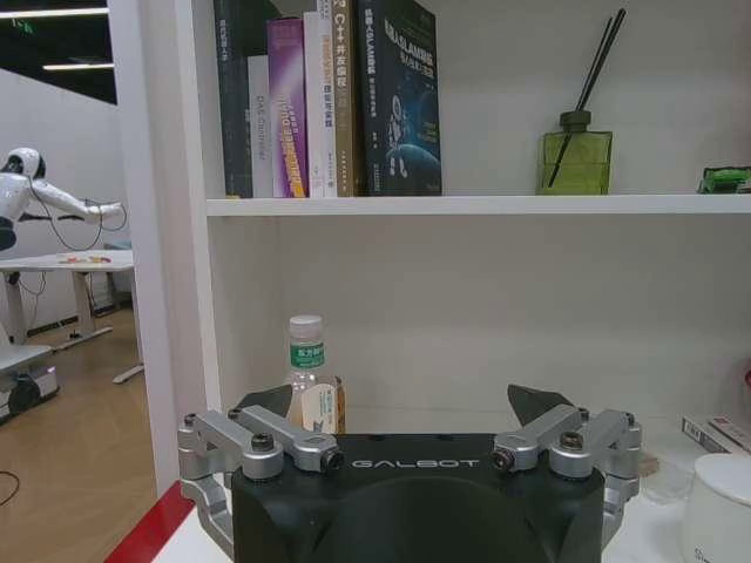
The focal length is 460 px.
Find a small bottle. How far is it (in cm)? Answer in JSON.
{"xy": [582, 170], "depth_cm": 64.2}
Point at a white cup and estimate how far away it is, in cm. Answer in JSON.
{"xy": [718, 513], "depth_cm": 39.6}
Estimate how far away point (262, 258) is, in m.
0.677
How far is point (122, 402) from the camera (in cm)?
264.2
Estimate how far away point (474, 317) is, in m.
0.735
